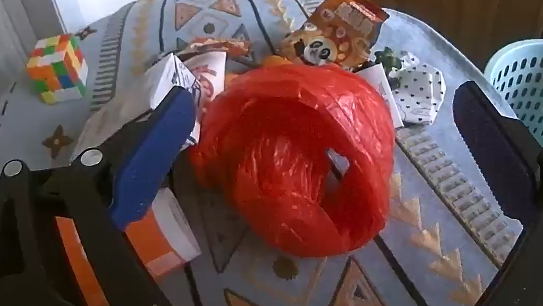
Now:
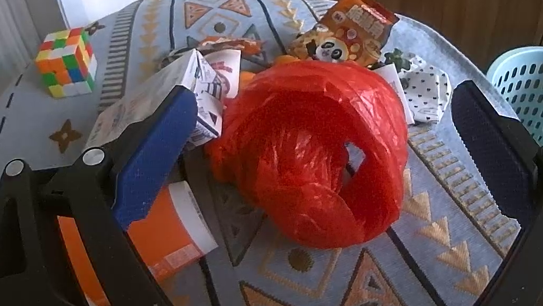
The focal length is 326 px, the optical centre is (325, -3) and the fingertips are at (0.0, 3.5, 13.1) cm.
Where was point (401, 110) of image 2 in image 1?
[386, 114]
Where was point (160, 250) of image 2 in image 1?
[144, 256]
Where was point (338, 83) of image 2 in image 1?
[314, 88]
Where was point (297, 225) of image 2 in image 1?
[277, 234]
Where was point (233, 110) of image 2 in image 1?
[212, 116]
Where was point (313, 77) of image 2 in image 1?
[288, 82]
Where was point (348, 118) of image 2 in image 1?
[327, 125]
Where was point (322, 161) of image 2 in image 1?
[301, 169]
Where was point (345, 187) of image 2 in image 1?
[329, 195]
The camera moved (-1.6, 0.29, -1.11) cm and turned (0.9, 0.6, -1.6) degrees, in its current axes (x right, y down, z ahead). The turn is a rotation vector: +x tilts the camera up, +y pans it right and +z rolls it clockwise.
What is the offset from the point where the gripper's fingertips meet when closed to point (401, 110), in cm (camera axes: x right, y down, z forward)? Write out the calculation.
Same point in image 1: (386, 114)
Lens distortion: small
With the camera's turn undone = (386, 114) rotated by (-0.9, -0.6, 1.6) degrees = (379, 121)
Disparity in x = 379 - 401 = -22 px
Pixels from centre = 379 - 325 = 54 px
Depth = (focal length * move right - pixels from centre * move ahead) / disparity = (326 * (-1.6) - 54 * (-1.11)) / (-22) = (-521.6 - (-59.94)) / (-22) = -461.66 / (-22) = 21.0 cm
Right of the camera: about 5.2 cm
Down from the camera: about 7.7 cm
From the fingertips = (right, down, depth) - fingertips = (5.2, 7.7, 21.0) - (0.0, 3.5, 13.1) = (5.2, 4.2, 7.9) cm
Between the fingers? no
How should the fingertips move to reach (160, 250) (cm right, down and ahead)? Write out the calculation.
Same point in image 1: (144, 256)
Lens distortion: too large to triangulate
Depth by eye: about 12.6 cm
Right of the camera: about -9.5 cm
Down from the camera: about 14.4 cm
From the fingertips = (right, down, depth) - fingertips = (-9.5, 14.4, 12.6) - (0.0, 3.5, 13.1) = (-9.5, 10.9, -0.5) cm
Between the fingers? no
